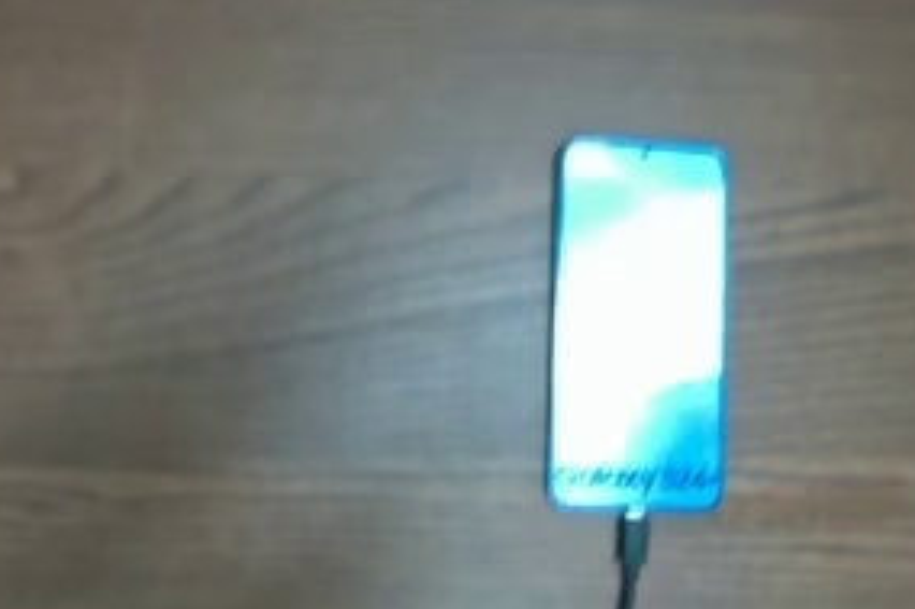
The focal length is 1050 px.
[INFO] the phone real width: 8 centimeters
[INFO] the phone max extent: 16 centimeters
